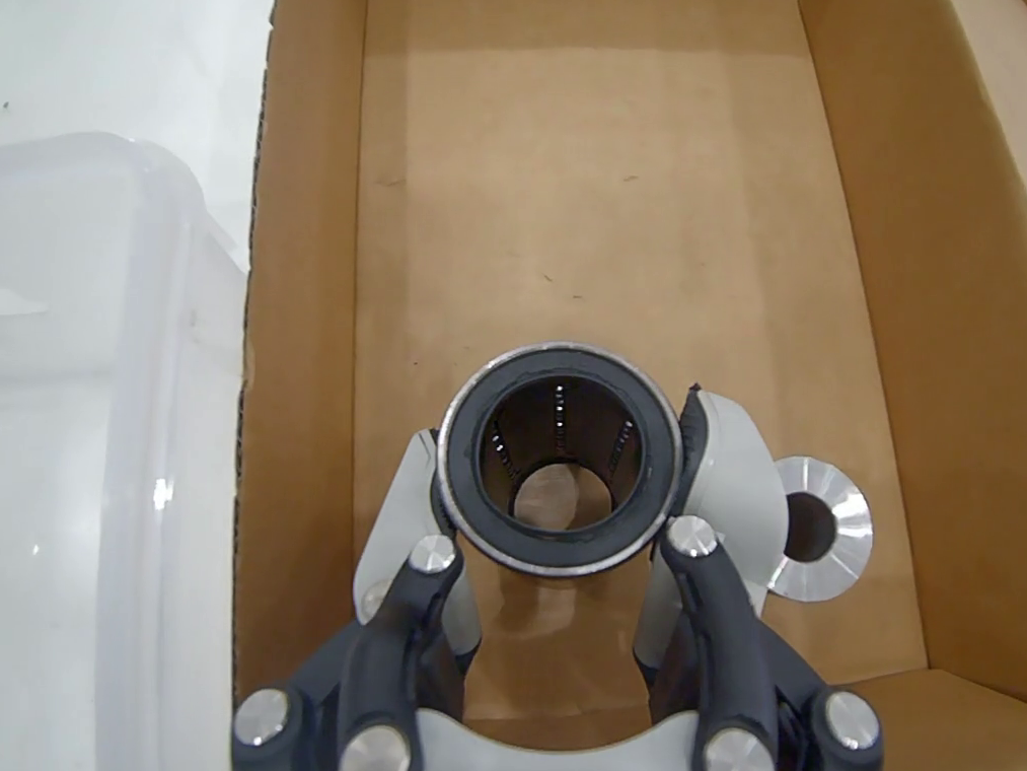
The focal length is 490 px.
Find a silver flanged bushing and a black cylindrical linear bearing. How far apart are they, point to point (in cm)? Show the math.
Silver flanged bushing: pixel (842, 524), depth ≈ 12.7 cm
Black cylindrical linear bearing: pixel (474, 515), depth ≈ 10.0 cm
Difference in the image plane ≈ 9.2 cm
Depth difference = 12.7 - 10.0 = 2.7 cm
Distance = √(difference in the image plane² + depth difference²) = √(9.2² + 2.7²) = 9.6 cm
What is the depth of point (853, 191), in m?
0.196
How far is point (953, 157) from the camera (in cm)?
15.2
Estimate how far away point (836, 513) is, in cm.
12.8
